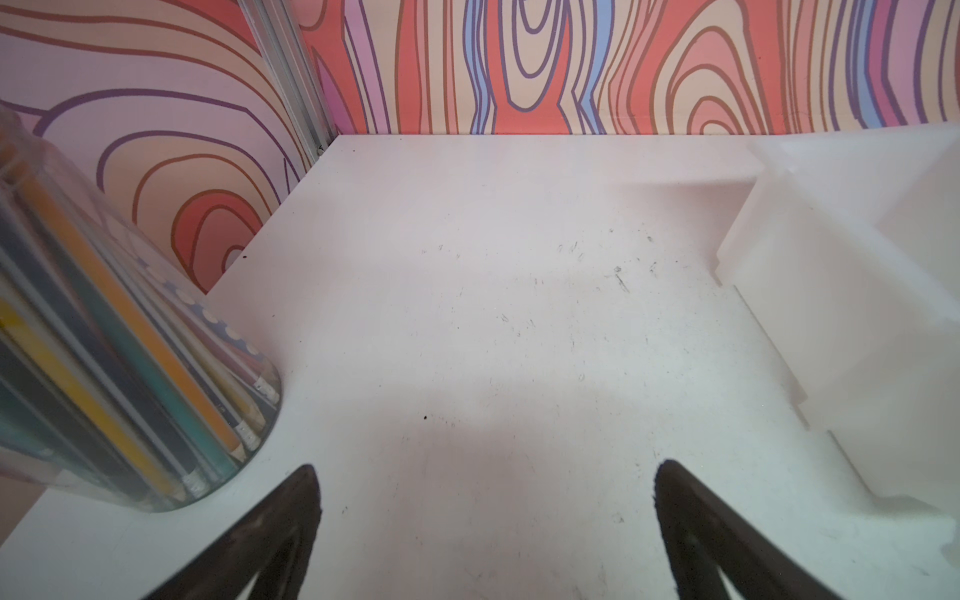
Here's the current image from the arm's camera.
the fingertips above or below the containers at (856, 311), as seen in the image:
Below.
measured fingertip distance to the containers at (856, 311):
6.7 in.
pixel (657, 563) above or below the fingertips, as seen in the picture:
Below.
